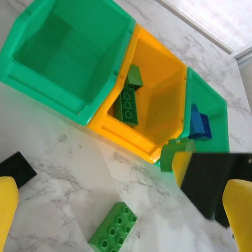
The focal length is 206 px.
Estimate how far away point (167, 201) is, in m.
0.341
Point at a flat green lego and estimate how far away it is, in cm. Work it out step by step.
Position in the image: (113, 234)
Edge pixels: (102, 222), (126, 238)
Span in pixels = sqrt((126 - 102)**2 + (238 - 222)**2) = 29 px
True span ~ 3.5 cm
Distance from the camera = focal length * true span / span in pixels = 206 * 3.5 / 29 = 24.9 cm
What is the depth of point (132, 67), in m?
0.347
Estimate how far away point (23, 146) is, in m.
0.240
